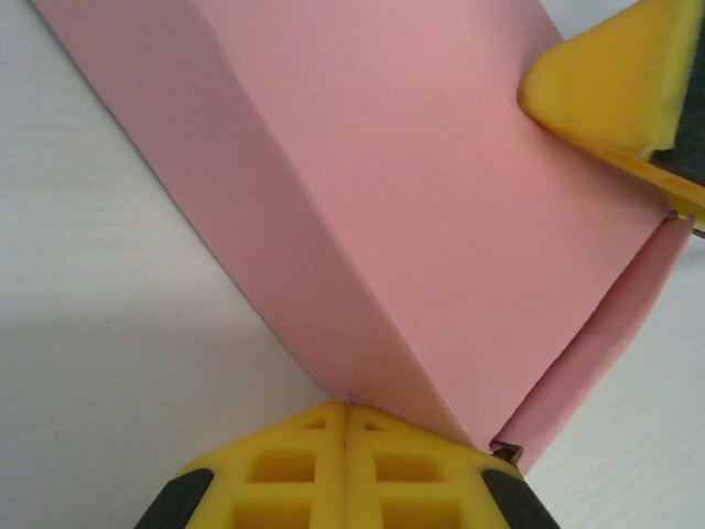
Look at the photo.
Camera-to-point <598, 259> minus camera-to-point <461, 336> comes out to 2.3 cm.
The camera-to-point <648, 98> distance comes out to 8.4 cm.
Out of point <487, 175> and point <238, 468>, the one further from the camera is point <487, 175>.
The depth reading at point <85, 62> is 8.9 cm.
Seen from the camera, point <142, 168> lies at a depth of 9.7 cm.
